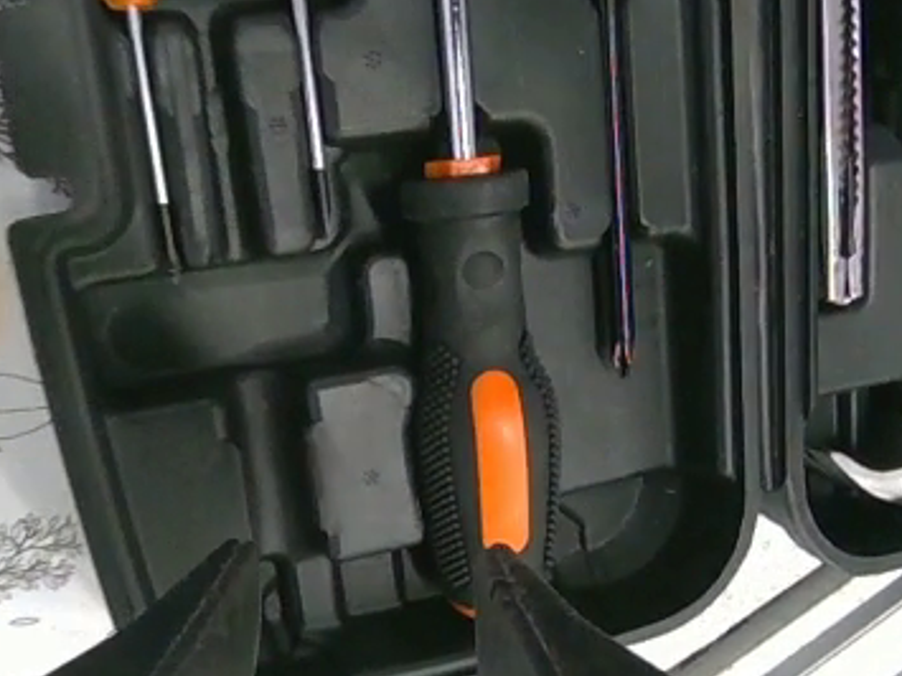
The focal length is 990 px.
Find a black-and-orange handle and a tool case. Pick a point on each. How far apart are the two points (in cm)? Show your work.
Black-and-orange handle: at (486, 400), depth ≈ 19.5 cm
Tool case: at (232, 390), depth ≈ 19.6 cm
Gap in the image plane ≈ 5.0 cm
Depth gap = 19.6 - 19.5 = 0.1 cm
Total distance = √(gap in the image plane² + depth gap²) = √(5.0² + 0.1²) = 5.0 cm
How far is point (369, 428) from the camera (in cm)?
19.8
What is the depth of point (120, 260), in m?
0.177
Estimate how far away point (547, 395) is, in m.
0.202
